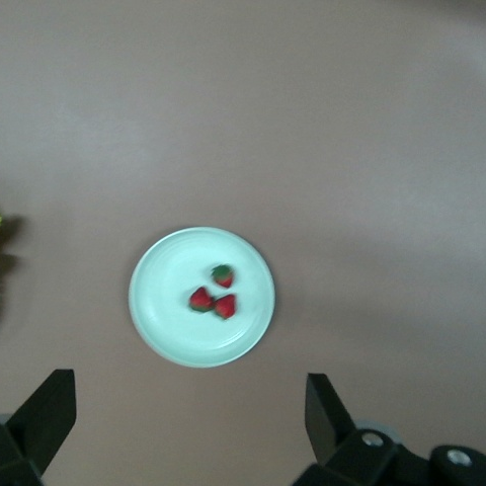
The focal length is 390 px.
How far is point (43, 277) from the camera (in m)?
0.573
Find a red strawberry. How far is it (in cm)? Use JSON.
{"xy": [203, 303], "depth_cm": 53.6}
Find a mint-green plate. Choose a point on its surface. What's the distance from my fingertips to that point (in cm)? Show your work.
Where the fingertips would meet: pixel (191, 395), depth ≈ 16.4 cm
Mint-green plate: pixel (190, 338), depth ≈ 57.1 cm
Ahead = object depth − fingertip depth = 57.1 − 16.4 = 40.7 cm
Right of the fingertips ≈ -2.6 cm
Down from the fingertips ≈ 7.1 cm
Straight-line distance = √(ahead² + right² + down²) = √(40.7² + (-2.6)² + 7.1²) = 41.4 cm
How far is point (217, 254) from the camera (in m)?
0.555
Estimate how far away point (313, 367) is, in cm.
57.8
